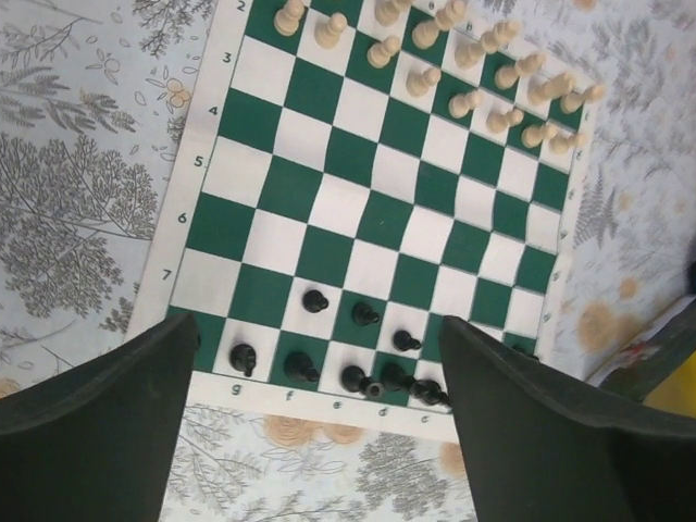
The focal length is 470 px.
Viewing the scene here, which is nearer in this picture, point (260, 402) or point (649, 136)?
point (260, 402)

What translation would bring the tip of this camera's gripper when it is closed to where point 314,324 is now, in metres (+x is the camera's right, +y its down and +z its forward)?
(-0.014, 0.024, 0.175)

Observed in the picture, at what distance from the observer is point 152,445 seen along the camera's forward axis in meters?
0.109

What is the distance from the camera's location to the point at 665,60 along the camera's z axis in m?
0.473

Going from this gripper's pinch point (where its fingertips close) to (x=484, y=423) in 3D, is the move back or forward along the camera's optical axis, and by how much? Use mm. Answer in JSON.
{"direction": "back", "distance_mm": 38}

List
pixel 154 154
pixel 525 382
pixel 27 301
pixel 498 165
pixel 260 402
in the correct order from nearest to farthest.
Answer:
pixel 525 382 → pixel 27 301 → pixel 154 154 → pixel 260 402 → pixel 498 165

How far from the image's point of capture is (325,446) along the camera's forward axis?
327mm

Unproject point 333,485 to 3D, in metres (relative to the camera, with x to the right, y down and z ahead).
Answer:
(-0.011, 0.160, 0.329)

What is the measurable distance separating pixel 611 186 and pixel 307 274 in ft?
1.009

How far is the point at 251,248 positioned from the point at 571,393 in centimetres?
24.5

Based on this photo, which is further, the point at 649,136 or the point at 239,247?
the point at 649,136

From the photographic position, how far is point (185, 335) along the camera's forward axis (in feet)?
0.444

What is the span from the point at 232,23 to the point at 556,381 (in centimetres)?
29.9

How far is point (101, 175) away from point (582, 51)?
413mm

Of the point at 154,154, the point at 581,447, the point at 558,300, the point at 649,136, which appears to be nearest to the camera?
the point at 581,447

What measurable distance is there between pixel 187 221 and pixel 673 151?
471mm

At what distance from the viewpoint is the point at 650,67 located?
1.522 ft

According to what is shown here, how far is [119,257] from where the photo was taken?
0.902 ft

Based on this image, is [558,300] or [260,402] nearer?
[260,402]

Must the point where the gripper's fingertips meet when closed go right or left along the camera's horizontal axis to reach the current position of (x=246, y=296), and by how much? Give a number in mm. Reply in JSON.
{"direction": "left", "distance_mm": 58}

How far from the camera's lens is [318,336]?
32.4 centimetres

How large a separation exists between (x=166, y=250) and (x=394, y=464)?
22.6 centimetres

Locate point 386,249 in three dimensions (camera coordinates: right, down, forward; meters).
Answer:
(0.028, -0.008, 0.345)

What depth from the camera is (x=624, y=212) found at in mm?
449

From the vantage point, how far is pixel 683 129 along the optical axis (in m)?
0.483

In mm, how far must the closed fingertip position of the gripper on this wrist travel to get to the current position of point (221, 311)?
166

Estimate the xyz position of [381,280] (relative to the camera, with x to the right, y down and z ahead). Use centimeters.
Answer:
(2.4, 1.4, 34.4)
